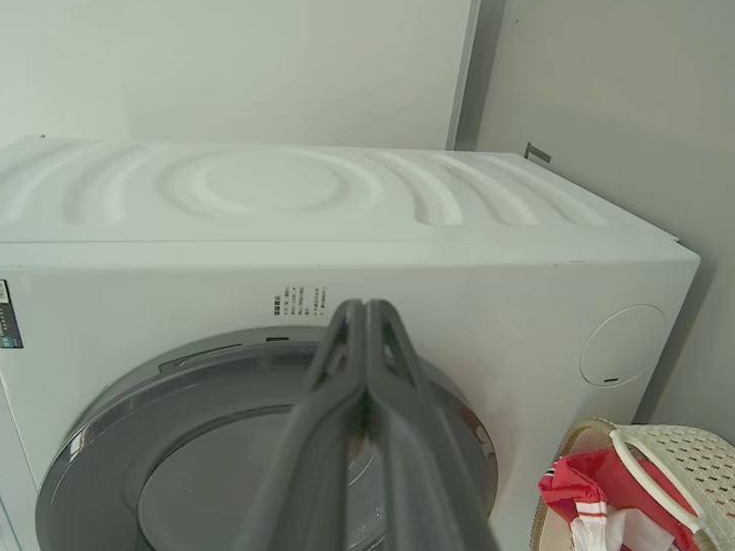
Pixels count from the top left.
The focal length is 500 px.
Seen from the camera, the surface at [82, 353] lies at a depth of 41 centimeters.
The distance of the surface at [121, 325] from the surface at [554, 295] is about 39 centimeters.
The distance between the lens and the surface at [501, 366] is 50 centimeters.
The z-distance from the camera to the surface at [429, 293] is 45 centimeters.
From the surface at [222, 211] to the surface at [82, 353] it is 18 centimeters.
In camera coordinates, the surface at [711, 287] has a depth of 55 centimeters.
